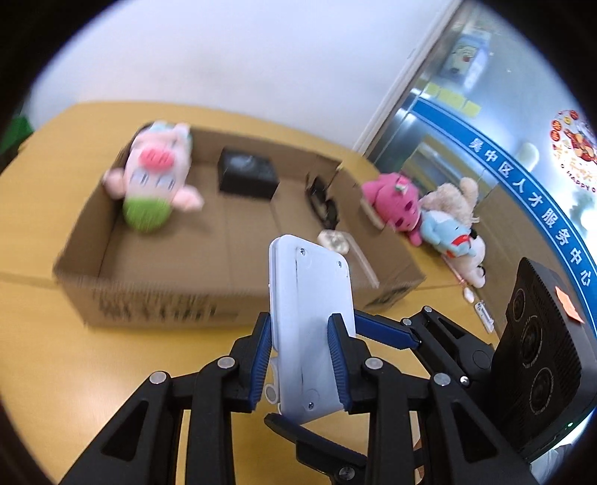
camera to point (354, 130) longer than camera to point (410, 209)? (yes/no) Yes
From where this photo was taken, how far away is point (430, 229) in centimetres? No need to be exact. 54 centimeters
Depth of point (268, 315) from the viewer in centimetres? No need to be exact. 11 centimeters
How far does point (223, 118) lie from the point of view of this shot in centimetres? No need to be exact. 63 centimeters
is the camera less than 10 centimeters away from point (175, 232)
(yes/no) No
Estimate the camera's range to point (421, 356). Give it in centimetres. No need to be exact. 13 centimeters
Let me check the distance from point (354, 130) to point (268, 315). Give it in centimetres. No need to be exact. 103 centimeters
